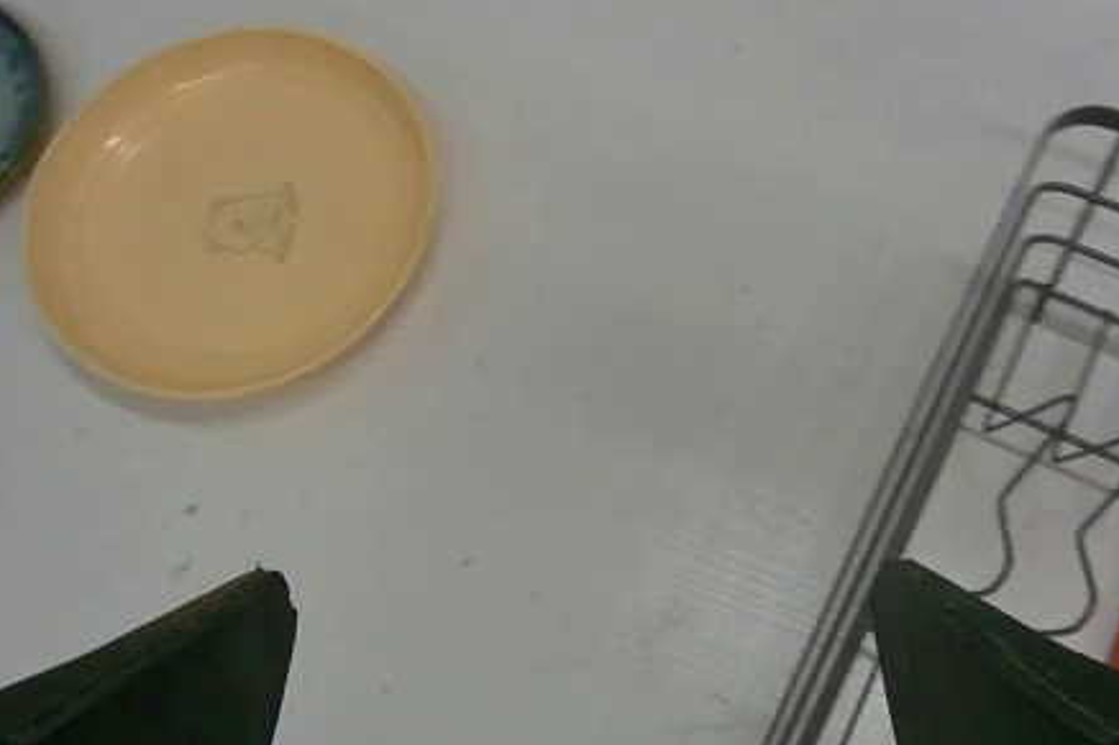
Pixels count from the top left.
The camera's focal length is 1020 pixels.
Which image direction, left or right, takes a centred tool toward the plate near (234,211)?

left

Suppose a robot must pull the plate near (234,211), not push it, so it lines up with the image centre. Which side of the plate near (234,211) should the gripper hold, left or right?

right

